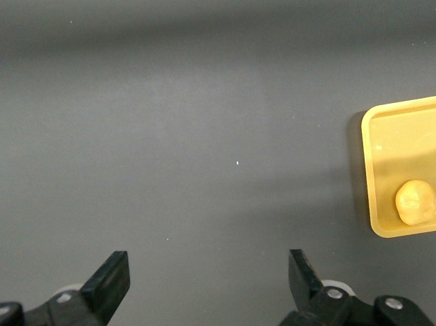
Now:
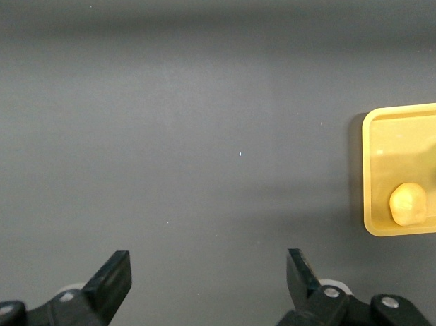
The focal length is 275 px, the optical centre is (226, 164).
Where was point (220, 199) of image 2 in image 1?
[220, 211]
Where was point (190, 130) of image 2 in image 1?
[184, 142]
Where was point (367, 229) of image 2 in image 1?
[373, 230]
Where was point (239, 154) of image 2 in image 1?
[237, 163]
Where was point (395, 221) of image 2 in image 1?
[402, 220]
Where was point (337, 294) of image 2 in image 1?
on the gripper
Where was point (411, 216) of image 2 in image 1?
[419, 215]
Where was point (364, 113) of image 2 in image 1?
[362, 112]
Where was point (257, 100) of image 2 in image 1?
[251, 106]
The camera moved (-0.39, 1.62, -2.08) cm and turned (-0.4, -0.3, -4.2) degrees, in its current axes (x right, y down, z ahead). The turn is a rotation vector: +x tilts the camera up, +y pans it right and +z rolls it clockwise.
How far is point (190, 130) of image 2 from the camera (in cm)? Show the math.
Same point in image 1: (184, 142)
Lens distortion: small
With the camera's turn undone = (184, 142) rotated by (0.4, 0.3, 4.2) degrees = (187, 137)
Disparity in y = 137 - 130 = 7 px, too small to triangulate
Depth by eye: about 57.0 cm
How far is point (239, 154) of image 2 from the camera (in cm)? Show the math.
Same point in image 1: (237, 163)
Lens distortion: small
With the camera's turn undone = (237, 163) rotated by (0.4, 0.3, 4.2) degrees = (239, 162)
Disparity in y = 162 - 154 = 8 px, too small to triangulate
Depth by eye: about 57.5 cm
